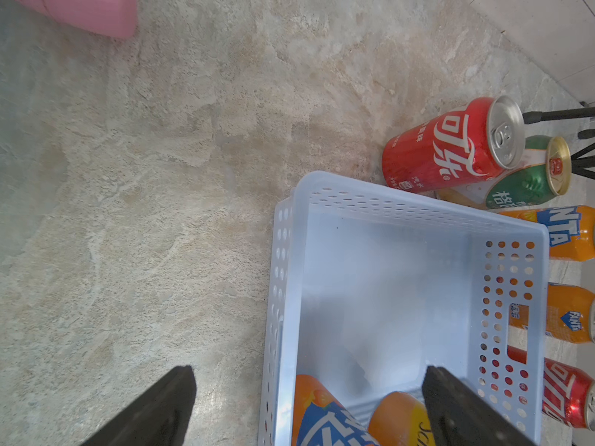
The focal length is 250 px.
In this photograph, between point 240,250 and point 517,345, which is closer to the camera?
point 240,250

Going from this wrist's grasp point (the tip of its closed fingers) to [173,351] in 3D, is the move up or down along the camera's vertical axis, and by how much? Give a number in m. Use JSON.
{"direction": "down", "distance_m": 0.038}

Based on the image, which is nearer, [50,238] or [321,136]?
[50,238]

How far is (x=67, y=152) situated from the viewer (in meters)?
0.173

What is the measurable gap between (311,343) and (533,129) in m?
0.512

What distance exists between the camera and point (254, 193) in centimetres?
22.1

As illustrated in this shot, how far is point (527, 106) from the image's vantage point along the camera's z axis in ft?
1.369

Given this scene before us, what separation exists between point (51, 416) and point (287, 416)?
15.4 cm

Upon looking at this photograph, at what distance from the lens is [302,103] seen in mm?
243

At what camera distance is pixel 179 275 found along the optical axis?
0.642 feet

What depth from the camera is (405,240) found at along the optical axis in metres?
0.288

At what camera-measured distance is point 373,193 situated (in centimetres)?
17.6

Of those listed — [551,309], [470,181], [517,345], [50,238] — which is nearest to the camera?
[50,238]

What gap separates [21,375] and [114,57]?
203mm

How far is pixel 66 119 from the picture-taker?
0.570 feet

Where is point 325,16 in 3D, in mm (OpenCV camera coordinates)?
(29, -191, 255)

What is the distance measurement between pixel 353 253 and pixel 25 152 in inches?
10.05

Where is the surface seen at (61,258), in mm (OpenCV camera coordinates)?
(-153, 22, 169)

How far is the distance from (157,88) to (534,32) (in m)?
0.579

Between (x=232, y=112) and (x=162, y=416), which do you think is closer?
(x=162, y=416)

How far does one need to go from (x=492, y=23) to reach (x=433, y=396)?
51.3 cm

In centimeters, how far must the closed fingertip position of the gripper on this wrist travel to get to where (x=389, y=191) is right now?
13.1

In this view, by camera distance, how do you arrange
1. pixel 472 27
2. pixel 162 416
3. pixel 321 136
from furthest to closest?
pixel 472 27 → pixel 321 136 → pixel 162 416

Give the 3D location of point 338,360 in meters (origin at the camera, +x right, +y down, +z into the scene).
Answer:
(0.043, 0.132, 0.247)

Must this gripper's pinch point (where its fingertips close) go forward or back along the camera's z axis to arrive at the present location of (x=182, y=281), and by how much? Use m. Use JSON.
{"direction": "forward", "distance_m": 0.104}

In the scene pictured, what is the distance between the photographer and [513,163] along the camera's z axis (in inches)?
7.57

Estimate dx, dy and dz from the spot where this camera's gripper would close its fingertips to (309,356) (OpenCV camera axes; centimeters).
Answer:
(0.7, 6.6, 14.1)
